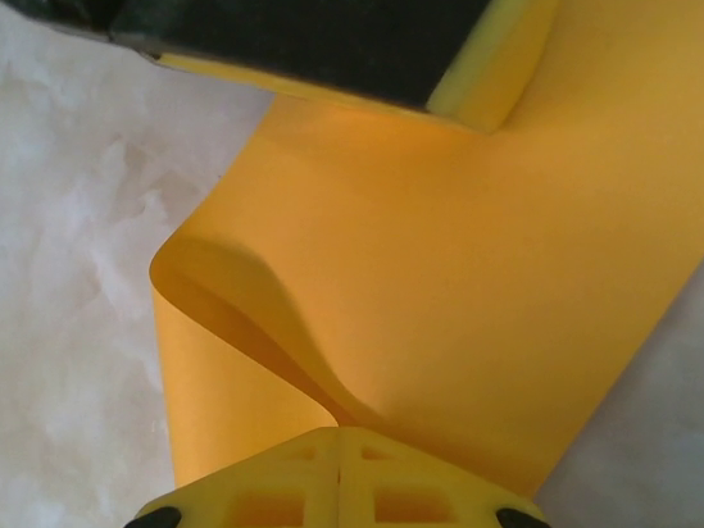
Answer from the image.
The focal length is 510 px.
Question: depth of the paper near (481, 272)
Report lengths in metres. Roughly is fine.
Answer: That's 0.10 meters.

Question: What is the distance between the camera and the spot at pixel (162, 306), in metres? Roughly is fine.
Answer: I'd estimate 0.12 meters.

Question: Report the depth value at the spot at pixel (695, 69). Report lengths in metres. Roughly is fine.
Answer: Depth: 0.09 meters.

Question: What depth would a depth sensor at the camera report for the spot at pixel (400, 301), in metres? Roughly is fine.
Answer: About 0.10 meters from the camera.

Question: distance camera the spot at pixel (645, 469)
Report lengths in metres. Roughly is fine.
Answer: I'd say 0.09 meters.

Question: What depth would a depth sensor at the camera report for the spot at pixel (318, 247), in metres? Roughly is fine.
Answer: About 0.11 meters.

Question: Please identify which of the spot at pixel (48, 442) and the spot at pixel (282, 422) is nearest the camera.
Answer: The nearer one is the spot at pixel (282, 422).

